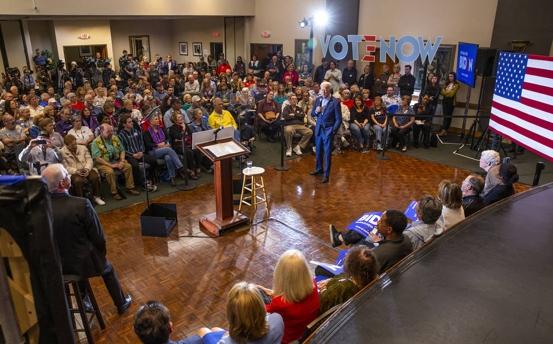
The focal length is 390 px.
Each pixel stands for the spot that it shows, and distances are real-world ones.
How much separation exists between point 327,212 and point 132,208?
269 centimetres

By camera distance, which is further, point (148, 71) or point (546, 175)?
point (148, 71)

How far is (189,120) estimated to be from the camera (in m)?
7.12

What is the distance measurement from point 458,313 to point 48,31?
60.6ft

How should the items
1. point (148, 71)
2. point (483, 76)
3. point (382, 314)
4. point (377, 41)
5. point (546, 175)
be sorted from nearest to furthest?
point (382, 314), point (546, 175), point (483, 76), point (377, 41), point (148, 71)

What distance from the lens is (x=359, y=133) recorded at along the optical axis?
8188 millimetres

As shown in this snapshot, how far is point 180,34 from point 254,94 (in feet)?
40.9

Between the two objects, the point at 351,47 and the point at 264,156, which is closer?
the point at 264,156

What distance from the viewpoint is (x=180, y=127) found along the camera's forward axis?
21.6ft

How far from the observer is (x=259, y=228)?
16.1 feet

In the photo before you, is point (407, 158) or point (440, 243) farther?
point (407, 158)

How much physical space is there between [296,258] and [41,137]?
405cm

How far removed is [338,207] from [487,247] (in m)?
3.15

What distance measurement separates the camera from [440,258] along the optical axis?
2.27 meters

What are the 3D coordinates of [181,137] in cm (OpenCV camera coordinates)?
(-159, -58, 659)

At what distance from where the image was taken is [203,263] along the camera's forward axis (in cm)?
413

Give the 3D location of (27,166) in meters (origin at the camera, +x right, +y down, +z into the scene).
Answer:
(-3.38, -0.08, 5.34)

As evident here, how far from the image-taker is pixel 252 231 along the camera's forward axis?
4848mm

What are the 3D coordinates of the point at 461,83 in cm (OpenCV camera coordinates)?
(446, -214, 950)

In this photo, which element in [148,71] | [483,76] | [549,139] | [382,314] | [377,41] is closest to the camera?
[382,314]

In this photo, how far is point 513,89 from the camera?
5629 mm

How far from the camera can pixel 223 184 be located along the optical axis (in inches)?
185

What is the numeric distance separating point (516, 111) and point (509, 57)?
36.6 inches
